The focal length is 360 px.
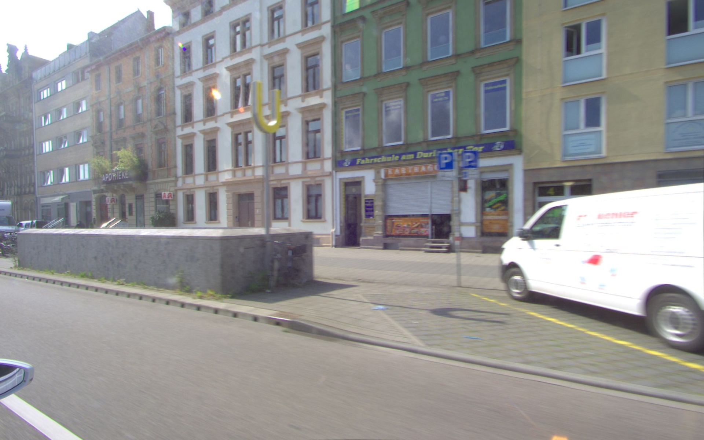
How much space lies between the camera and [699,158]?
38.3 feet

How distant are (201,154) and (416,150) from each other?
1622 cm

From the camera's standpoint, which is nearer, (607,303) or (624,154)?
(607,303)

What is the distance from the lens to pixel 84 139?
34409 millimetres

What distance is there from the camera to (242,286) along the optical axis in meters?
8.40

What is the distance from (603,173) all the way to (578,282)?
32.8 feet

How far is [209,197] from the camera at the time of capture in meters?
26.7

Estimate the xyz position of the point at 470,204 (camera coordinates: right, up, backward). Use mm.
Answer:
(5214, 930, -15896)

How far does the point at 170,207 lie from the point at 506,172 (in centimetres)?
2358

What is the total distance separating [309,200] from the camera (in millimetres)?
20776

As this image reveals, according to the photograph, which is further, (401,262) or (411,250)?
(411,250)

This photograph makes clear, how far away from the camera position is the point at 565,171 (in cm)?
1365

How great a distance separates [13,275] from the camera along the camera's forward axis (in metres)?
12.0

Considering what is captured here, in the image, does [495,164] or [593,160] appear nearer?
[593,160]

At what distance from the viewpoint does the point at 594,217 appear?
16.9 feet

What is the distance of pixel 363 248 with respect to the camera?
18.3m

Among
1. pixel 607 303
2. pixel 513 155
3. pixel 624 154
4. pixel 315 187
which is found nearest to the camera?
pixel 607 303

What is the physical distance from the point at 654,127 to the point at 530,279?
10294 mm

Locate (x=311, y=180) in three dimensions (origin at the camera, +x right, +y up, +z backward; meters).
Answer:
(-2.30, 2.47, -20.15)

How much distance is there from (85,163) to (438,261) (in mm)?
36859

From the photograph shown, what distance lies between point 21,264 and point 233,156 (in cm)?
1317

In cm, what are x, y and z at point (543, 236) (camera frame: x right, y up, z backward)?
(322, -16, -605)

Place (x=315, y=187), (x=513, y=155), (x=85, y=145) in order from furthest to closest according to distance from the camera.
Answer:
1. (x=85, y=145)
2. (x=315, y=187)
3. (x=513, y=155)
